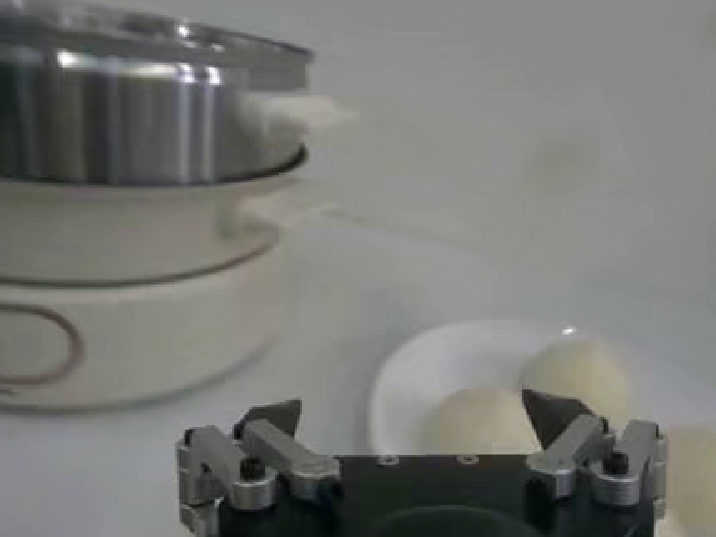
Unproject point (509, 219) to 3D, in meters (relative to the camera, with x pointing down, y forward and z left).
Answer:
(-0.061, 0.676, -0.190)

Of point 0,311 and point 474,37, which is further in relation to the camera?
point 474,37

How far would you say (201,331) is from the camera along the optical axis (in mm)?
327

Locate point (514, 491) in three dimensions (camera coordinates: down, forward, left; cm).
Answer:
(6.1, 14.7, -4.3)

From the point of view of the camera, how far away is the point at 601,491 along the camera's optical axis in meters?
0.144

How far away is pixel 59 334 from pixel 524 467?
9.37 inches

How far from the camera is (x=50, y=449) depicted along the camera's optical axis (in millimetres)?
298

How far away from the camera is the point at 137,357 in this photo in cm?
30.8

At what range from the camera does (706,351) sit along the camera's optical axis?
2.041ft

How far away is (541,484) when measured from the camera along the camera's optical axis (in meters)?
0.148

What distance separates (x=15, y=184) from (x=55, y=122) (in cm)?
3.3

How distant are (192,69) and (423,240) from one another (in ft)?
1.552

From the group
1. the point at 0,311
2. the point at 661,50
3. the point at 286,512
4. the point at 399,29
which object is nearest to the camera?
the point at 286,512

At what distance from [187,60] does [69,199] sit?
8.5 centimetres

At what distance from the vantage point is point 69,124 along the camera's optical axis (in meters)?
0.249

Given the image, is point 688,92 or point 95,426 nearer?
point 95,426

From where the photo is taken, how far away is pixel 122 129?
25.8 cm

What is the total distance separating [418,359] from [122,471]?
219 mm

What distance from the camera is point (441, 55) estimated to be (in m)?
0.639

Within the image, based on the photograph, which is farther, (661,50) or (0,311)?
(661,50)

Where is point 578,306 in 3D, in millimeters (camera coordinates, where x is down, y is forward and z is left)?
(47, 668, -275)

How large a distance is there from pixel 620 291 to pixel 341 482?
62.3 cm

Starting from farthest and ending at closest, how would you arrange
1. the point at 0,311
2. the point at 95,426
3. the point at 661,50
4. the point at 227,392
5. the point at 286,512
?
1. the point at 661,50
2. the point at 227,392
3. the point at 95,426
4. the point at 0,311
5. the point at 286,512
